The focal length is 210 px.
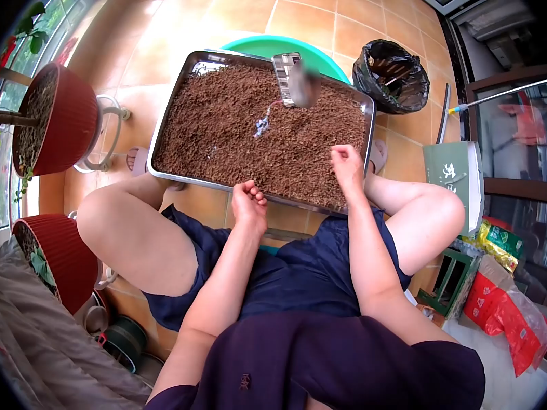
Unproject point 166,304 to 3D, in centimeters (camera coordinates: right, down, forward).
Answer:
(-19.1, 17.6, 30.9)

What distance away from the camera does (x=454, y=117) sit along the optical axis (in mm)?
847

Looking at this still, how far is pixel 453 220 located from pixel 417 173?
61.2 cm

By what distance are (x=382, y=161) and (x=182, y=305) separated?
2.673 ft

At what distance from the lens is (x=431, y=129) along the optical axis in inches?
31.43

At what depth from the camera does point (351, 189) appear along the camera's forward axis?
1.360 feet

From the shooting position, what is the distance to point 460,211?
0.322 meters

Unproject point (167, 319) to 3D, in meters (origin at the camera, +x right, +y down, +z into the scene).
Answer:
(-0.198, 0.210, 0.311)

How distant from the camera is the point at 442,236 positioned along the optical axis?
1.080ft

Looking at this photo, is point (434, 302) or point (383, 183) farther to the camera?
point (434, 302)

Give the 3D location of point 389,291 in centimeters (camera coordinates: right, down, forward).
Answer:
(20.8, 15.4, 31.4)

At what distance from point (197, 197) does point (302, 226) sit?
0.395 meters

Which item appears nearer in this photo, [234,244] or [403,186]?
[234,244]

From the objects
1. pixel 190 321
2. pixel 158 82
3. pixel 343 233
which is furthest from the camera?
pixel 158 82

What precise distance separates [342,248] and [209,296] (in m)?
0.289

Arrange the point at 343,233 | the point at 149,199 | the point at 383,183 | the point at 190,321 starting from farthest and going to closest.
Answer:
the point at 383,183 > the point at 343,233 > the point at 149,199 > the point at 190,321

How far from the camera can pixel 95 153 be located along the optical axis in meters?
0.621

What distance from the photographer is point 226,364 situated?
0.207 meters

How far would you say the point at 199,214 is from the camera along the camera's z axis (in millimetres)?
716

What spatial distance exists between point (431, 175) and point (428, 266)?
0.471m

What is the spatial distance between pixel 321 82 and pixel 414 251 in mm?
519

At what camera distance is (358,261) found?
14.89 inches

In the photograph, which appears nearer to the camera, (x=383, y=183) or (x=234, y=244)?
(x=234, y=244)
